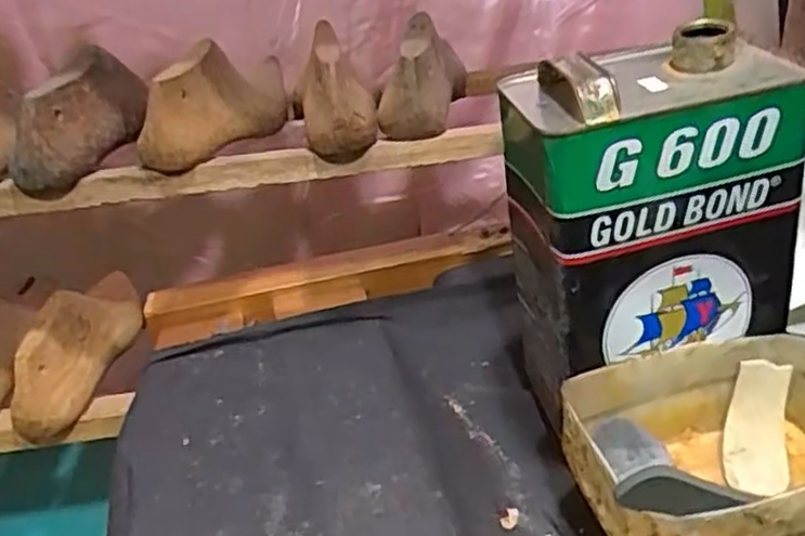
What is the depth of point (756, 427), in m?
0.489
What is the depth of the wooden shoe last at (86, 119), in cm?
59.4
